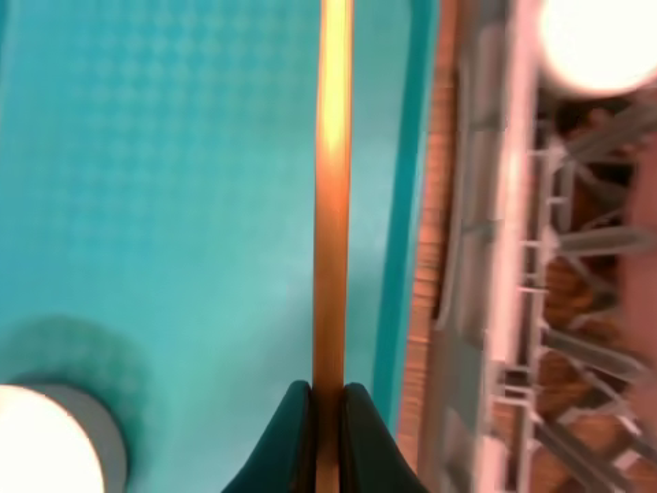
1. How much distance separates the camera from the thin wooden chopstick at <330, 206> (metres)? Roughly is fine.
Estimated at 0.09 meters.
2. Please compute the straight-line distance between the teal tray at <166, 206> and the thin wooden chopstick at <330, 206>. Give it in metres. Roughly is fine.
Somewhere around 0.23 meters.
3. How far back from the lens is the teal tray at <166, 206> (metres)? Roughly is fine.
0.29 meters.
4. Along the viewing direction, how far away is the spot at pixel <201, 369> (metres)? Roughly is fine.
About 0.28 meters from the camera.
